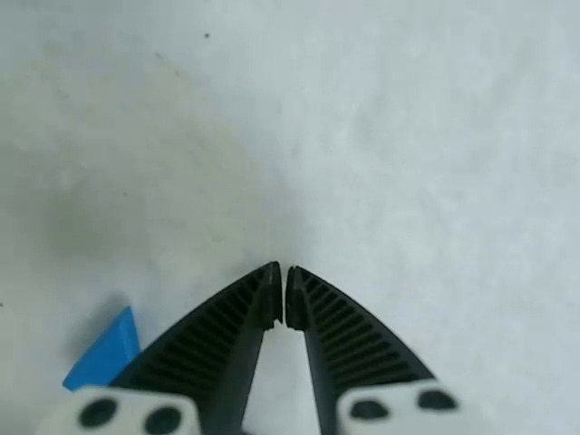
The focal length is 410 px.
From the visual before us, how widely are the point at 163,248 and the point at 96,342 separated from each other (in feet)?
0.12

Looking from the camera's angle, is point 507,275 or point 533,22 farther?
point 507,275

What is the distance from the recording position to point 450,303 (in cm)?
12.3

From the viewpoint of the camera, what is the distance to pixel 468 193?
111 mm

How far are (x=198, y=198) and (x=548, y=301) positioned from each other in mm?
106

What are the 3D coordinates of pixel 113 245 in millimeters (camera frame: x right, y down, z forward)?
(-56, 8, 122)

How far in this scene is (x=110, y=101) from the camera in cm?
10.7

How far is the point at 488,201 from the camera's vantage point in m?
0.11

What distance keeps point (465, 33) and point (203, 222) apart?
8.3cm

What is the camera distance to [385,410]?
0.07m

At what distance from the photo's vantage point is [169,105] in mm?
106

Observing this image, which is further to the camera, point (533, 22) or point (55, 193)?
point (55, 193)

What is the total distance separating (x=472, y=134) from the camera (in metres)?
0.10

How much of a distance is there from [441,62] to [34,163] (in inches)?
4.38

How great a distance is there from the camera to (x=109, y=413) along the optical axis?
0.236 feet

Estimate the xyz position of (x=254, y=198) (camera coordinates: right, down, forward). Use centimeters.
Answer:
(-1.3, -0.5, 11.4)

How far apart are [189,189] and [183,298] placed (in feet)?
0.12

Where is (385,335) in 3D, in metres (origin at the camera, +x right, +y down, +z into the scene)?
(0.019, 0.027, 0.092)

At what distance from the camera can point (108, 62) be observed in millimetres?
103
